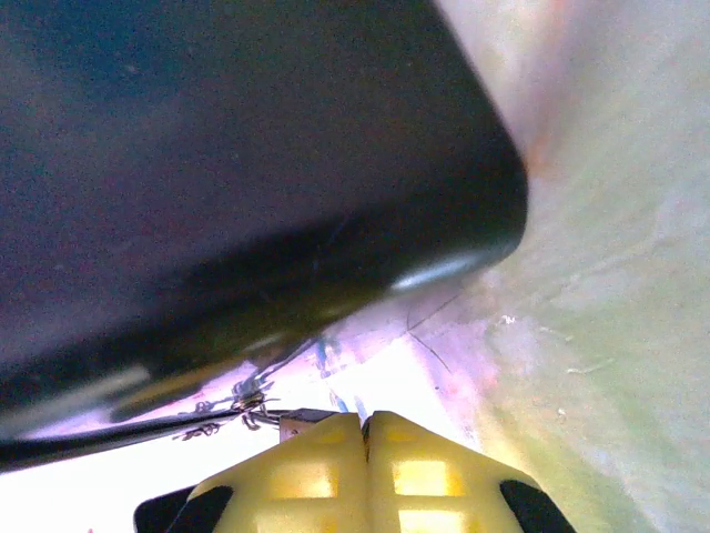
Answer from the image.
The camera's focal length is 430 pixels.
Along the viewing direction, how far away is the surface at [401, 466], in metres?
0.070 metres
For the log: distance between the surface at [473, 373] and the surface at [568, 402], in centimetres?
3.4 centimetres
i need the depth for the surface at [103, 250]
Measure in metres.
0.047 metres
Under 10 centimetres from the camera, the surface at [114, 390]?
Yes
